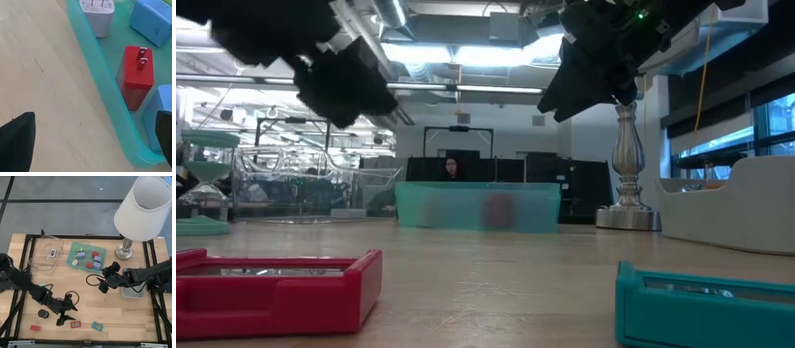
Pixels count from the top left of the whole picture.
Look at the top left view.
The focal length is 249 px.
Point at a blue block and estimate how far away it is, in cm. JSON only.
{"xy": [154, 18], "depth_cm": 30.5}
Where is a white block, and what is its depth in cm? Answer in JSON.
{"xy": [98, 16], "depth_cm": 30.3}
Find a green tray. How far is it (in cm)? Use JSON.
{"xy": [98, 89], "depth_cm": 29.3}
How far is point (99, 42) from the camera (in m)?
0.332
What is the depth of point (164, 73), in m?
0.310
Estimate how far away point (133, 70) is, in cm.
24.1
